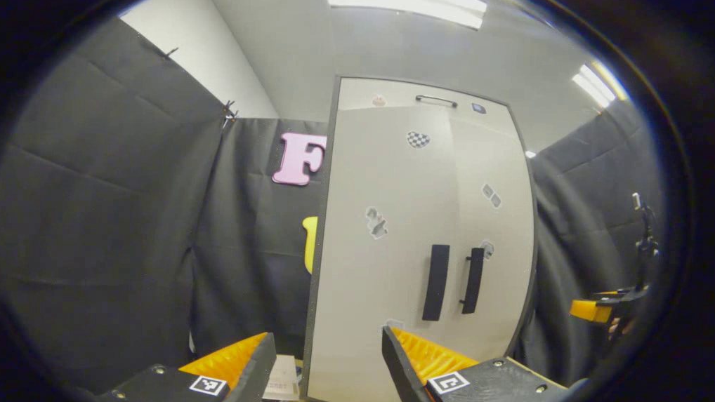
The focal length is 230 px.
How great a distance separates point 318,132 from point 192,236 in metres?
0.854

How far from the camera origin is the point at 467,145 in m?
0.520

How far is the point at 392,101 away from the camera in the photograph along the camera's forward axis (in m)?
0.555

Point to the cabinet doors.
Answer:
(364, 302)

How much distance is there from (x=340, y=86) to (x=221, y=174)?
28.87 inches

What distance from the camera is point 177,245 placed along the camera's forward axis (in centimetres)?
68.6

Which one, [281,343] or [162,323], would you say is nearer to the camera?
[162,323]

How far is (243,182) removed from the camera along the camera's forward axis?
951mm

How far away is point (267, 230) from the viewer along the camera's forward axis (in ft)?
2.959

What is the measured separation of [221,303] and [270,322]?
235 mm

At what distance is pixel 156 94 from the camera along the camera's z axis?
0.547 metres

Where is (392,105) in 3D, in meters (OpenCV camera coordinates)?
(0.101, -0.290, 0.550)

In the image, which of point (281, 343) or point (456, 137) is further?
point (281, 343)

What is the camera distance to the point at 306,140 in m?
1.081

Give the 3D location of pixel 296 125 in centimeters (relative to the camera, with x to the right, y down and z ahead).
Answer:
(-31.4, -46.6, 111.6)

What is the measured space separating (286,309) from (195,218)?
62.2 centimetres

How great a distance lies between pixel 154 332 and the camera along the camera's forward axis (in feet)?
1.401

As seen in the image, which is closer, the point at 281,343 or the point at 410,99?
the point at 410,99
